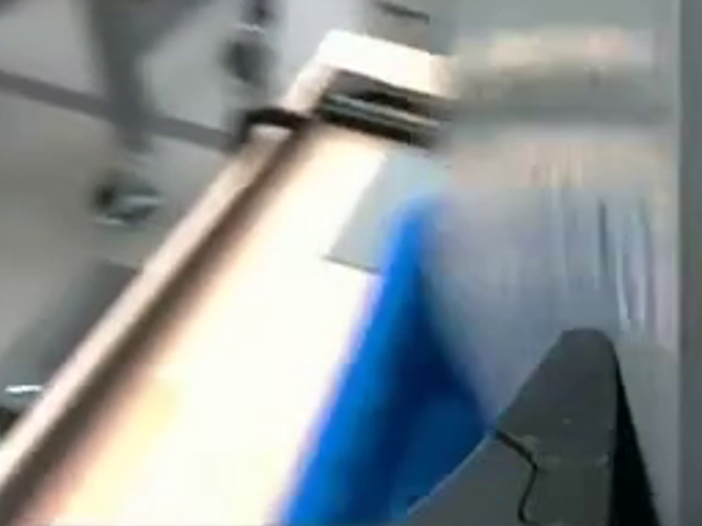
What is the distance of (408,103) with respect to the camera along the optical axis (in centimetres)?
100.3

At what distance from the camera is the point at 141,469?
0.714m

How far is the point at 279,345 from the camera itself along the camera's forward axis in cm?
79.1

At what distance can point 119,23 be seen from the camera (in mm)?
1722

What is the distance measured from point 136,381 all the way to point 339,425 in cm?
31.8

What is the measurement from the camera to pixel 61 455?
72.6cm

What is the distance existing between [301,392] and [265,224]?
202mm

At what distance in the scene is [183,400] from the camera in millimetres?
754

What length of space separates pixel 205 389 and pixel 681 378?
0.707 meters

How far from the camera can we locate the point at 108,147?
219.0cm

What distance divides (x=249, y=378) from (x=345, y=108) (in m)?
0.359

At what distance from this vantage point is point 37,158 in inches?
85.06

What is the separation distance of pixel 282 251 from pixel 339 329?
0.357 ft

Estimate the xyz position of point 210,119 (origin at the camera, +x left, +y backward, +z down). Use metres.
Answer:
(0.324, -2.248, -0.348)

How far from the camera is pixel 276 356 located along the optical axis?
2.565 feet

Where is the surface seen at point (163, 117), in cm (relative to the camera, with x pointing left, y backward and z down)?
(43.0, -224.6, -35.1)

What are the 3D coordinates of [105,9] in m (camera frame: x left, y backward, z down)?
(0.429, -1.705, -0.459)
